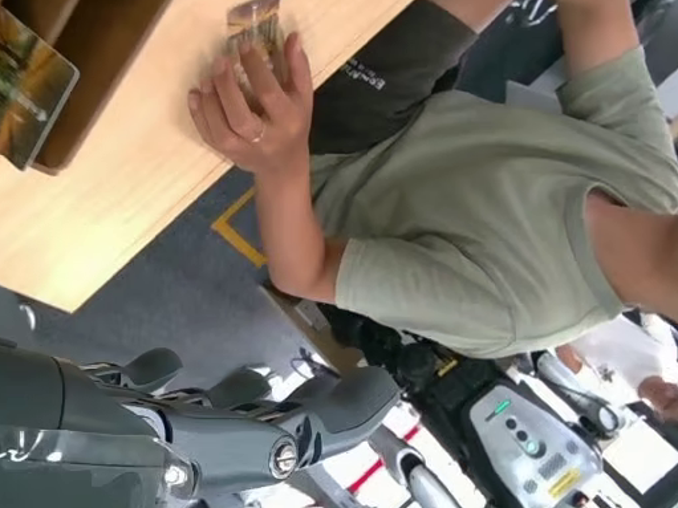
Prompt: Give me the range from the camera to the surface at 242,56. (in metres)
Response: 0.450 metres.

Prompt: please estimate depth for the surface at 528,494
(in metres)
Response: 1.687 metres.

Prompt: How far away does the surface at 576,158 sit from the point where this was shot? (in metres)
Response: 0.718 metres.

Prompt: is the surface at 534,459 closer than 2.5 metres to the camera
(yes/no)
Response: Yes.

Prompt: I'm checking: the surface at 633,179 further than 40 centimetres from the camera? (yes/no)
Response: Yes.

